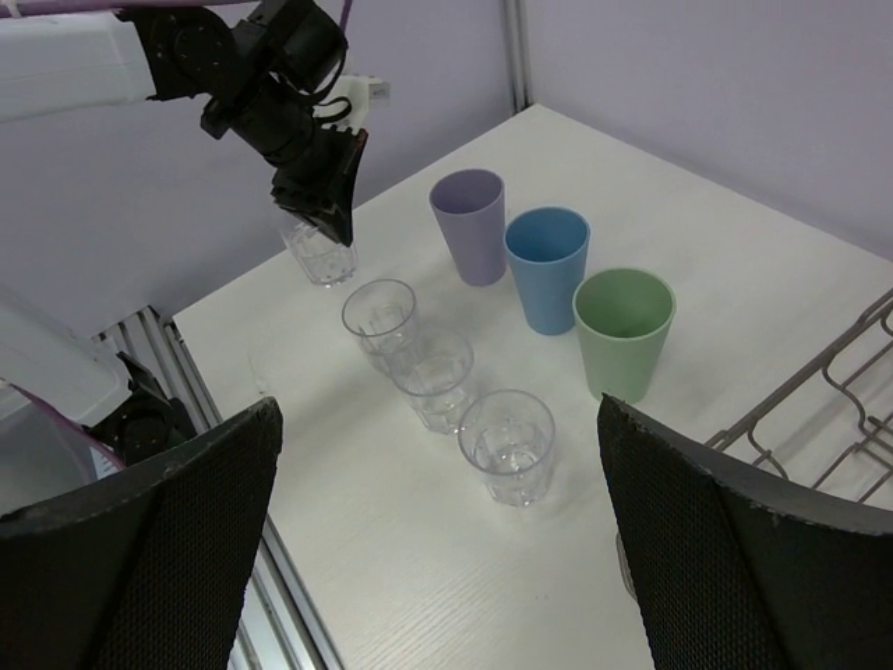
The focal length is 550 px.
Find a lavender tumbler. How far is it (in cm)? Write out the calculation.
Location: (466, 198)
Edge pixels: (466, 171), (469, 284)
Size in pixels = sqrt((469 - 466)^2 + (284 - 171)^2) = 113 px
Real size ≈ 13.8 cm
Distance from the camera = focal length * real size / size in pixels = 550 * 13.8 / 113 = 67.2 cm
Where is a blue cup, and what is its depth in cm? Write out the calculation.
Location: (547, 240)
Edge pixels: (547, 207), (547, 334)
Size in pixels = 334 - 207 = 127 px
Real size ≈ 14.1 cm
Distance from the camera = focal length * real size / size in pixels = 550 * 14.1 / 127 = 61.1 cm
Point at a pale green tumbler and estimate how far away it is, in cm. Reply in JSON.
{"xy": [624, 306], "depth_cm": 52.6}
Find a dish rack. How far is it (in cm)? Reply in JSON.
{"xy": [872, 426], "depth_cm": 48.9}
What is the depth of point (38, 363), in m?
0.43
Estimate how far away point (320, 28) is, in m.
0.42
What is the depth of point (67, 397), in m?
0.46
